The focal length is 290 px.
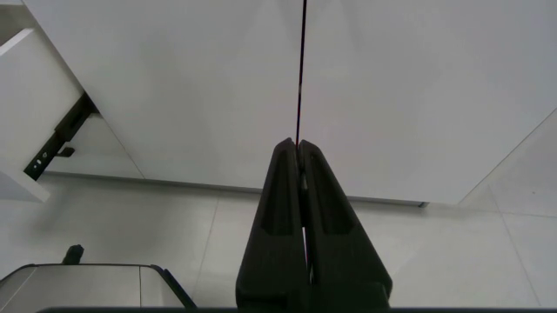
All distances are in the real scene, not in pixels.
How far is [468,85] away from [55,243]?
0.930m

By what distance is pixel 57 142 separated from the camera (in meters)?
0.476

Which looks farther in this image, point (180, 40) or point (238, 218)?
point (238, 218)

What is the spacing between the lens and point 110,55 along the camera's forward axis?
42.2 centimetres

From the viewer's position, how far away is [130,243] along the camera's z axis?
705mm

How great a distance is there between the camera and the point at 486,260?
663 millimetres

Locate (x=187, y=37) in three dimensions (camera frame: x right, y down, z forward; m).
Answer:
(-0.120, -0.161, 0.380)

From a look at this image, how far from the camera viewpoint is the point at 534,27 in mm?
315

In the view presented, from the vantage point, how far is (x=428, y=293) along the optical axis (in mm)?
621

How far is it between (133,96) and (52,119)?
132 millimetres

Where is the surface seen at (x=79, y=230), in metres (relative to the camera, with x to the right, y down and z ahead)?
(-0.507, 0.186, 0.729)

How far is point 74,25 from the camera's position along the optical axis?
0.392 metres

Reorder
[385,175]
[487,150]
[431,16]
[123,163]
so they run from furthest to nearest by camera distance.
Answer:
1. [123,163]
2. [385,175]
3. [487,150]
4. [431,16]

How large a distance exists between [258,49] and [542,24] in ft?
1.061

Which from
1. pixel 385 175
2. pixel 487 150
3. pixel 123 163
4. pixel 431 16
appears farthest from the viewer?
pixel 123 163

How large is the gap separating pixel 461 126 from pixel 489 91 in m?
0.067

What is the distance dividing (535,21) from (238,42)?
0.339 metres

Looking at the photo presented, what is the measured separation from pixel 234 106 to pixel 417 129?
0.295m

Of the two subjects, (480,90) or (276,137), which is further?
(276,137)

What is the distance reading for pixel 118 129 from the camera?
1.827 feet

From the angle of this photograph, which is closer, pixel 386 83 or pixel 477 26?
pixel 477 26

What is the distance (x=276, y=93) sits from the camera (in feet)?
1.417

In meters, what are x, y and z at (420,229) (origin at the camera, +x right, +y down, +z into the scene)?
(0.356, 0.176, 0.708)
